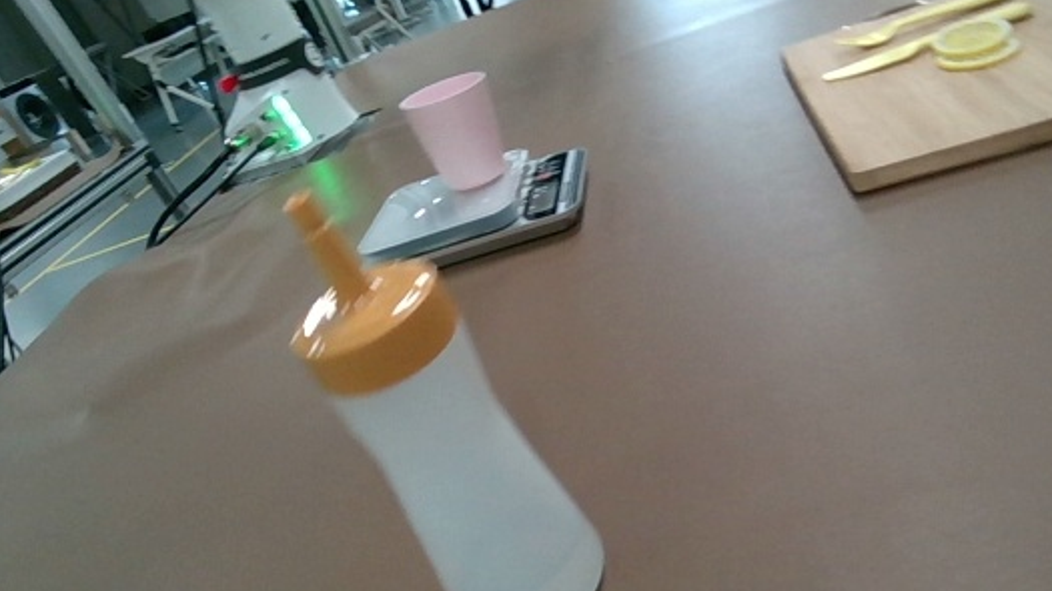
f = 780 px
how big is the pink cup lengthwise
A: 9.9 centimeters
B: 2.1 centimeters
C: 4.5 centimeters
A: 9.9 centimeters
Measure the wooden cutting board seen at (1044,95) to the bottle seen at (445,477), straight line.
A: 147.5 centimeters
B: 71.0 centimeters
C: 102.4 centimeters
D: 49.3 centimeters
D: 49.3 centimeters
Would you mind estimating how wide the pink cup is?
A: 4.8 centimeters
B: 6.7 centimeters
B: 6.7 centimeters
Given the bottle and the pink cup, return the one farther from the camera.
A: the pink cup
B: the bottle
A: the pink cup
